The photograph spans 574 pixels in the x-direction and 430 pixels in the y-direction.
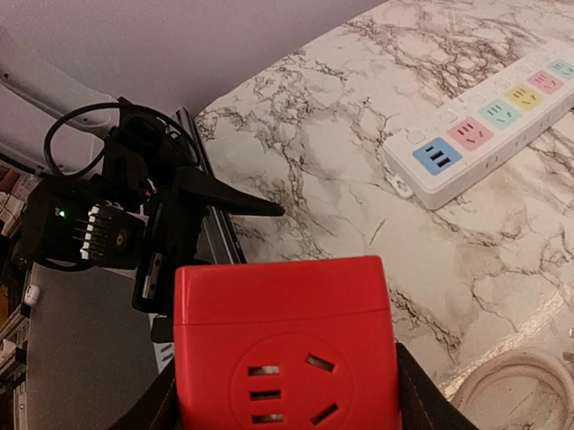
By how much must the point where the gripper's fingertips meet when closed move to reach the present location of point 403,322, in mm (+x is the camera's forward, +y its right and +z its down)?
(118, 92, 31)

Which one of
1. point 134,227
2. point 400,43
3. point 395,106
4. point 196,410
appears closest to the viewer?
point 196,410

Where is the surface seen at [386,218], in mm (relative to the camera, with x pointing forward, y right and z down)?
(267, 95, 5)

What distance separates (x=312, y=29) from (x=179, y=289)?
664 millimetres

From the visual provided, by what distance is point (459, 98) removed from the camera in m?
0.26

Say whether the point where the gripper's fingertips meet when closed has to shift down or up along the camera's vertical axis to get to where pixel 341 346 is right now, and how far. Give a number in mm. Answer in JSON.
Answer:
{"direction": "up", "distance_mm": 19}

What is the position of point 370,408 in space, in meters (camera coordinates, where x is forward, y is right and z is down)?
(0.065, 0.023, 0.049)

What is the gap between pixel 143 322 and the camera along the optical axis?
1.076ft

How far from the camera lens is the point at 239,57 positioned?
0.58 m

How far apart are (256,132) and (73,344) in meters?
0.42

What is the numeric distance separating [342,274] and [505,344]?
0.605ft

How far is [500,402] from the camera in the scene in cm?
14.5

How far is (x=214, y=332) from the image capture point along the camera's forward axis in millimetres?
71

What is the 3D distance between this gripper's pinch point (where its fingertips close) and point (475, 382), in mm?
162

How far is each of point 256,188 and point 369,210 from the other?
5.58 inches

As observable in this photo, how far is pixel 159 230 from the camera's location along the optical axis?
0.23m

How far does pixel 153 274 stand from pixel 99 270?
0.28 metres

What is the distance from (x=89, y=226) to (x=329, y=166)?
24.8 centimetres

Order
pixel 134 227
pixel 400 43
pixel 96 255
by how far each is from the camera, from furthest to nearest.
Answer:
pixel 400 43, pixel 134 227, pixel 96 255

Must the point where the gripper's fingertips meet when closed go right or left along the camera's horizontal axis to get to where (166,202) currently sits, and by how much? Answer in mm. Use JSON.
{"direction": "left", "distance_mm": 90}

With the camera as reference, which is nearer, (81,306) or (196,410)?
(196,410)

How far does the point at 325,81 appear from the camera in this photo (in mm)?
429

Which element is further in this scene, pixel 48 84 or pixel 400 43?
pixel 400 43

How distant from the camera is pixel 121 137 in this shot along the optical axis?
0.978ft

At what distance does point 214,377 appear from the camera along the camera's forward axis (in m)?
0.07

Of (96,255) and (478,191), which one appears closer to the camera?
(96,255)

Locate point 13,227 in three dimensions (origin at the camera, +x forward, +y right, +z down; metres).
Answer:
(0.881, -1.025, 0.055)
